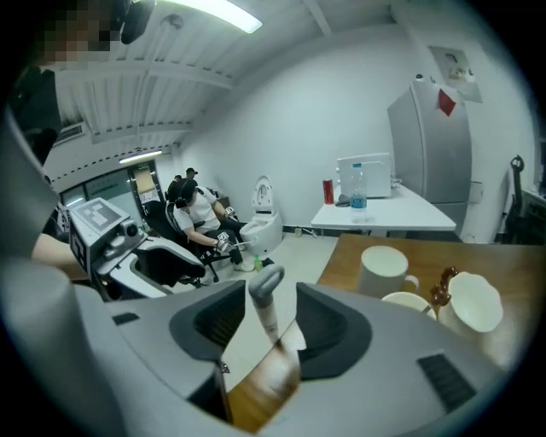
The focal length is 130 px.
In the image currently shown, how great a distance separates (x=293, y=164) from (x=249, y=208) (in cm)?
123.1

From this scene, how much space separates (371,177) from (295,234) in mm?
1477

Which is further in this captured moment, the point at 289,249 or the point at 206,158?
the point at 206,158

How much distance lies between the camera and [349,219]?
1.612 feet

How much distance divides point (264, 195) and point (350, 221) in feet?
4.72

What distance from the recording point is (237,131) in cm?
194.8

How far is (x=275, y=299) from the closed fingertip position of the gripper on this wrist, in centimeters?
114.3

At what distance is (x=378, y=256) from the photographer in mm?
181

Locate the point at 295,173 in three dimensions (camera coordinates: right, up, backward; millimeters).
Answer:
(313, 577, -1689)

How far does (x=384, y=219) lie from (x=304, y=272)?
1023 millimetres

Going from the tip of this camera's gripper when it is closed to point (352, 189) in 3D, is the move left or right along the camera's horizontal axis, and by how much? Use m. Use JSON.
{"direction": "right", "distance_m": 0.300}

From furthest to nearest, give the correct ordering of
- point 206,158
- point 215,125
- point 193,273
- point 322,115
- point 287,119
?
1. point 206,158
2. point 215,125
3. point 287,119
4. point 322,115
5. point 193,273

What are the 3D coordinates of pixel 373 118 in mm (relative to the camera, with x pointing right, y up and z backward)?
(1034, 1007, -925)

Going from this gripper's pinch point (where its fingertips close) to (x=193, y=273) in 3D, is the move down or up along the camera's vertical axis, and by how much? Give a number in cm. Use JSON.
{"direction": "down", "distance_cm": 3.6}

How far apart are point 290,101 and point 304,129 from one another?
0.43 meters

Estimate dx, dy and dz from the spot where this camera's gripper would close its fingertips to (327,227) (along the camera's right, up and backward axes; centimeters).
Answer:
(23.2, 0.6, -40.1)

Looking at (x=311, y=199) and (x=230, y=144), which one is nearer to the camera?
(x=311, y=199)

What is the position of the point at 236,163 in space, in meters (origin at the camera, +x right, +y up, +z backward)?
(-0.659, 0.968, -2.224)

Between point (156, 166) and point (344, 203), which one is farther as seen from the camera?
point (156, 166)

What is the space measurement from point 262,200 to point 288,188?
0.42m

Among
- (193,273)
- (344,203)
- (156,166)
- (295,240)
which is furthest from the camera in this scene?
(156,166)

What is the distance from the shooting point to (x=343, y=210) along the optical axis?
1.969ft

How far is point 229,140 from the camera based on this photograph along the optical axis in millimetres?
2126

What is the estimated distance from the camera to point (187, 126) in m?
2.58

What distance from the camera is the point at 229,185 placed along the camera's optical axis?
2.56m

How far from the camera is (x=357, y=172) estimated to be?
39.2 cm

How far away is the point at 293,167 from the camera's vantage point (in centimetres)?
167.8
